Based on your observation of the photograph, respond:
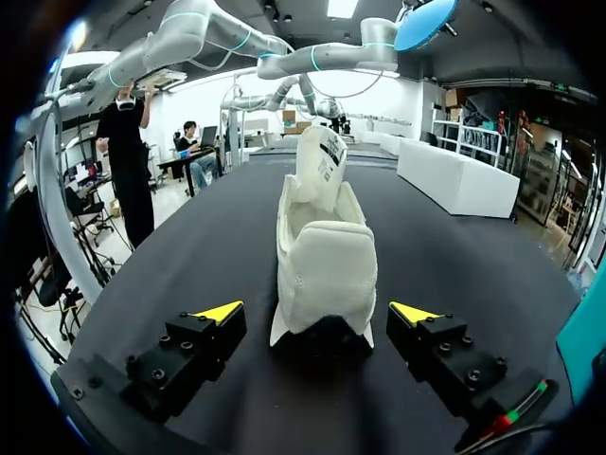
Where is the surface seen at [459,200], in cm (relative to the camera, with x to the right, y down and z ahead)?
(34.8, -8.0, 39.1)

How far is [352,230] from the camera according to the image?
96mm

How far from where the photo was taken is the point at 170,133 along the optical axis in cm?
379.1

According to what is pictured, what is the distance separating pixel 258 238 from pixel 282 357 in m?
0.198

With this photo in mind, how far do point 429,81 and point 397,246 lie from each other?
5.464 meters

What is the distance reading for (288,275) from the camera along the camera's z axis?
11.5cm

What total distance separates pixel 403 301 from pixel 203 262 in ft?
0.876

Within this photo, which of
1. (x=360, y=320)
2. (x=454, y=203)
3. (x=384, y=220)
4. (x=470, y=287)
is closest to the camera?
(x=360, y=320)

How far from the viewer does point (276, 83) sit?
3547 mm

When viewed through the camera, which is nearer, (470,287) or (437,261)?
(470,287)

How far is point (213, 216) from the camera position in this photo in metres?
0.369

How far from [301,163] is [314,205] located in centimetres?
4.8

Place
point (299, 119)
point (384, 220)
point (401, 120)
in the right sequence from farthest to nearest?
1. point (299, 119)
2. point (401, 120)
3. point (384, 220)

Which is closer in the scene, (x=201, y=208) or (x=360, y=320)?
(x=360, y=320)

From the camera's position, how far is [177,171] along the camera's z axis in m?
3.426

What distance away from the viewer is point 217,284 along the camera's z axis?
0.702 ft

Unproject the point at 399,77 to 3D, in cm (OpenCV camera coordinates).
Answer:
(197.0, -374.5, 338.1)

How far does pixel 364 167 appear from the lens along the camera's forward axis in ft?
2.601

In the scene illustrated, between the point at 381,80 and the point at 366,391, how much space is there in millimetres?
5214

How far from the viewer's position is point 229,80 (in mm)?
3397

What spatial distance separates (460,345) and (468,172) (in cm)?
46.1

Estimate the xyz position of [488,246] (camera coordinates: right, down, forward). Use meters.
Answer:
(0.347, 0.028, 0.292)

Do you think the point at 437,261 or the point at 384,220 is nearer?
the point at 437,261
